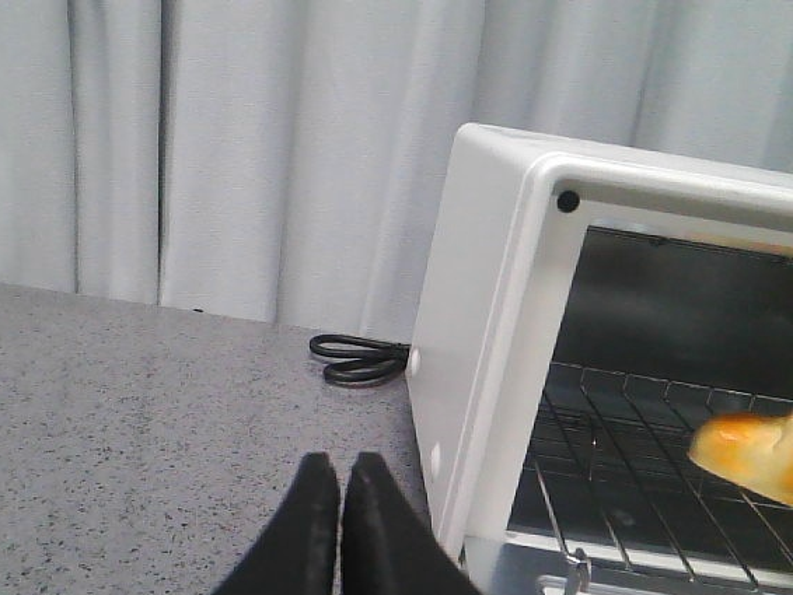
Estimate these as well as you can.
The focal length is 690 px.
- What's the along-axis gap between the gripper tips and the oven? Answer in cm.
- 15.7 cm
- Give the lateral move that would center the gripper on the oven. Answer in cm.
- 5.9 cm right
